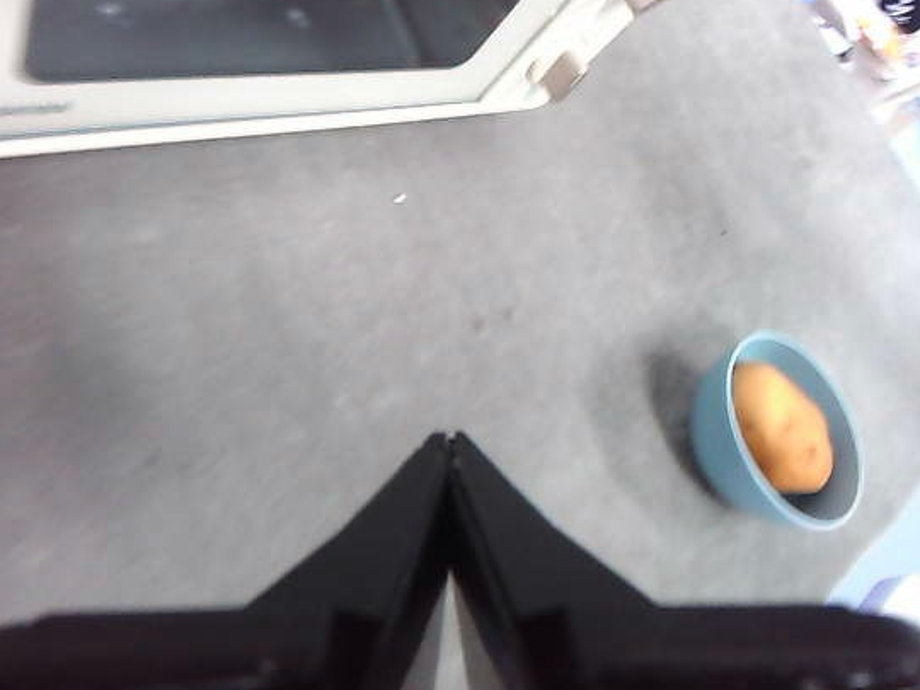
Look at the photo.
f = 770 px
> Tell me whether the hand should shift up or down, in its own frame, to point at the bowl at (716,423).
down
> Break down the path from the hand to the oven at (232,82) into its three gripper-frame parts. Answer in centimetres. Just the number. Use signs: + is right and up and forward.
-9.7, 4.2, 25.4
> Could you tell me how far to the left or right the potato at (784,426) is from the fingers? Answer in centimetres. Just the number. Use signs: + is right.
19.8
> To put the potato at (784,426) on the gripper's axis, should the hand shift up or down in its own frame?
down
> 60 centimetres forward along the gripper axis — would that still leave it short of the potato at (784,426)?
no
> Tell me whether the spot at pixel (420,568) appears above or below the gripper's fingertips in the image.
below
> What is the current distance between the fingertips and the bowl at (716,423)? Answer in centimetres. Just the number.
36.9
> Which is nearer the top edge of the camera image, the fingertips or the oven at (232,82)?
the oven at (232,82)
